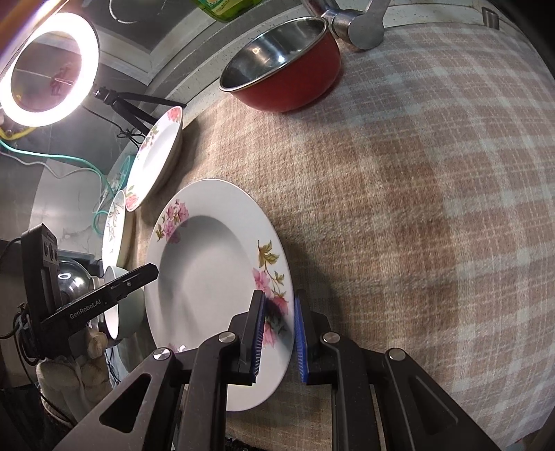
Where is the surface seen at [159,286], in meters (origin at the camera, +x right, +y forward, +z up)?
(-0.134, 0.211, -0.052)

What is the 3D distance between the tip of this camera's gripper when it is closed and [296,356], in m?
0.05

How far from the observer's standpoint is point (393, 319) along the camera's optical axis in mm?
110

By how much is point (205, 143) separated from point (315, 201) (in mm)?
167

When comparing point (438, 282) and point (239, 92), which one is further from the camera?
point (239, 92)

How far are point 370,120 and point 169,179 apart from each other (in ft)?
0.85

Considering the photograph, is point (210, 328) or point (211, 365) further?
point (210, 328)

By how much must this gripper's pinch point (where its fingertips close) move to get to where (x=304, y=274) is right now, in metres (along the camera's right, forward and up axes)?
(0.017, 0.016, 0.013)

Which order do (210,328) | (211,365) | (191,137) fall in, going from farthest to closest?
(191,137) > (210,328) > (211,365)

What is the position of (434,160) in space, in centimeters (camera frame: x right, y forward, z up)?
(10.2, 10.5, 5.3)

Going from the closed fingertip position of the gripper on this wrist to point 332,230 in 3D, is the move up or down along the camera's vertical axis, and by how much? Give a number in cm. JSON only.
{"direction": "up", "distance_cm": 4.3}

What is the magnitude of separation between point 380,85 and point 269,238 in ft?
0.51

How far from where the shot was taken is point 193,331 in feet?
0.60

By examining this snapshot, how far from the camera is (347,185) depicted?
0.444 feet

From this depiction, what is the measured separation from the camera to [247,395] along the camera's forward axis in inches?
4.70

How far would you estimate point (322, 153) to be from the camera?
14.8cm

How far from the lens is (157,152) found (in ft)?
1.02

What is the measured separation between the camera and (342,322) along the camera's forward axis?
0.13 m

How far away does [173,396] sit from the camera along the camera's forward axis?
54 mm

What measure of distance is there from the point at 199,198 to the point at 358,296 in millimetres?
144

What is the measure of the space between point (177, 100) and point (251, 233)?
17.00 inches

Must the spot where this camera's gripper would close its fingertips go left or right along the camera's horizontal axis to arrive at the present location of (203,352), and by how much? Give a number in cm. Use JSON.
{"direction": "left", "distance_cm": 2.8}

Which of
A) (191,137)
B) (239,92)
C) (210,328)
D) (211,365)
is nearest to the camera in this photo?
(211,365)

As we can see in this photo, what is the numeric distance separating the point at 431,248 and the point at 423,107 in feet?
0.34

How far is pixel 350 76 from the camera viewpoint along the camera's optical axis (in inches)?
5.56

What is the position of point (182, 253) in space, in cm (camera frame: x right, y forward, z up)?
(-9.5, 19.9, -1.3)
